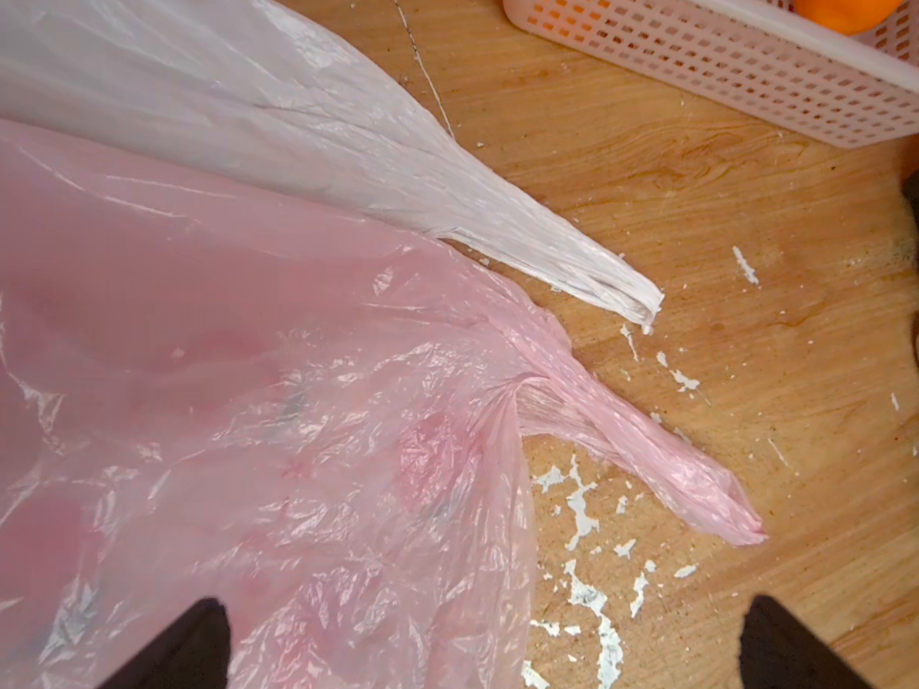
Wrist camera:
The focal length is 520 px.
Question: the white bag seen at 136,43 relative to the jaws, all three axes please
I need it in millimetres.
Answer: 142 to the left; 91 up; 176 forward

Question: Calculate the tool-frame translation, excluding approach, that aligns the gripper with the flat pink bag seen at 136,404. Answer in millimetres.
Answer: 142 to the left; 32 down

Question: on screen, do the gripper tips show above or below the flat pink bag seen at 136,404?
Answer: below

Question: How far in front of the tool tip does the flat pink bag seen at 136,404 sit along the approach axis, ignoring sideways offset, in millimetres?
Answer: 113

